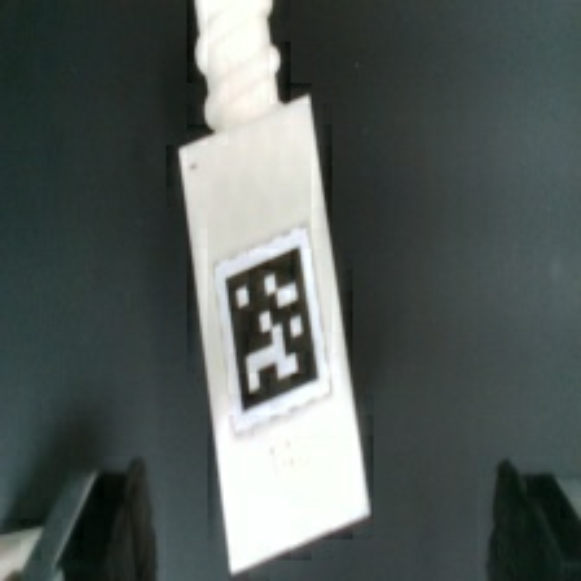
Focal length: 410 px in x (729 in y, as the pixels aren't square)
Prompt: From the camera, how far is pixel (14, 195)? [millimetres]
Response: 145 mm.

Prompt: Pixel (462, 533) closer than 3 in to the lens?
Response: No.

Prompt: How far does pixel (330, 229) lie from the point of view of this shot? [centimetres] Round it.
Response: 14 cm.

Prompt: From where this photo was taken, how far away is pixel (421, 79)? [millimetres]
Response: 145 mm.

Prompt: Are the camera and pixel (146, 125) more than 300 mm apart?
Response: No.

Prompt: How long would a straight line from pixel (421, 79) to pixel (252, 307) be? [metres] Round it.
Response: 0.08 m.

